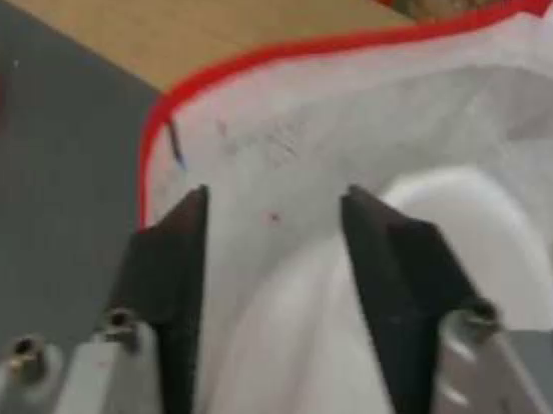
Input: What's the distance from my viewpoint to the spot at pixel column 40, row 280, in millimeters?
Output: 397 mm
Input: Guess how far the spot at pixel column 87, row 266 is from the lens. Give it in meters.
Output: 0.410 m
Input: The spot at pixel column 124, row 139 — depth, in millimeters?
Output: 472 mm
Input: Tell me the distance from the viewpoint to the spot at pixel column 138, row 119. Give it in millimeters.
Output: 485 mm
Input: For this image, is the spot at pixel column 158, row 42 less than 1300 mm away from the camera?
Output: yes
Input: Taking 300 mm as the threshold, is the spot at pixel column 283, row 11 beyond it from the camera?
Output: yes
